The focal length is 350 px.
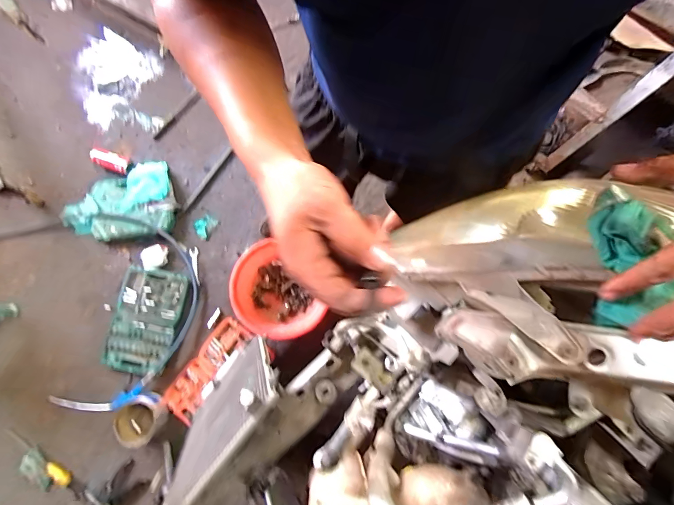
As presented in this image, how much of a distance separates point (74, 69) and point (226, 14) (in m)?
1.820

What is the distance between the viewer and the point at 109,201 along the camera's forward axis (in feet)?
4.774

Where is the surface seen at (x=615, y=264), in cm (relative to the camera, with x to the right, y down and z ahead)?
(28.5, 1.3, 35.6)

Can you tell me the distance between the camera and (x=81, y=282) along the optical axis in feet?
4.324

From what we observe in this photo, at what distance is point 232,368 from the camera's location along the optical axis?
1.257m

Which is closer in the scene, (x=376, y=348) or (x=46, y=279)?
(x=376, y=348)

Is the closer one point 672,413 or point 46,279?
point 672,413

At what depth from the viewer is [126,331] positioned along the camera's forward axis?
1330 mm

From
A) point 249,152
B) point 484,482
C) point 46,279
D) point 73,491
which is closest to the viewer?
point 249,152

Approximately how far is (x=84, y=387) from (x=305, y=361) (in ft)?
3.024

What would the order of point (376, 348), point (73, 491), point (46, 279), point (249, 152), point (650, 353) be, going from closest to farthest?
point (249, 152)
point (650, 353)
point (376, 348)
point (73, 491)
point (46, 279)

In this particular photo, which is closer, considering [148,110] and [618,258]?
[618,258]

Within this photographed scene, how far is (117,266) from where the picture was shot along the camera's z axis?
142.6cm

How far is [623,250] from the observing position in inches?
13.88

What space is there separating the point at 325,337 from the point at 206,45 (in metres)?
0.643

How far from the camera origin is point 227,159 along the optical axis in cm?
153.2

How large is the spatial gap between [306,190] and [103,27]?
6.674 ft

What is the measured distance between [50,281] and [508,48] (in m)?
1.700

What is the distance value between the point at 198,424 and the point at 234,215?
0.810 meters

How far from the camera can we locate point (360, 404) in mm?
437

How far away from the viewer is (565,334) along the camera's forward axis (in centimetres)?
36.5

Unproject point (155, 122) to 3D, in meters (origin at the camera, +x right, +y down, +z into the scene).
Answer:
(-0.827, -0.594, 1.585)

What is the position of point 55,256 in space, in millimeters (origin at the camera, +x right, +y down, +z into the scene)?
(-1125, 15, 1389)
